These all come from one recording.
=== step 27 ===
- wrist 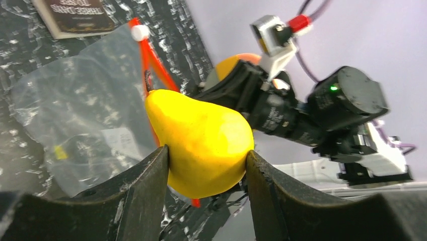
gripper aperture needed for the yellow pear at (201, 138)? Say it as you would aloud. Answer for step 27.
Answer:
Five centimetres
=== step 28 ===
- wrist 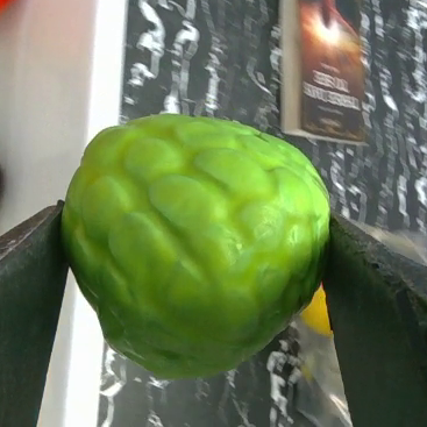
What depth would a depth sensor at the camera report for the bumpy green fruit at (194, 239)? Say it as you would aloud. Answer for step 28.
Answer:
Eleven centimetres
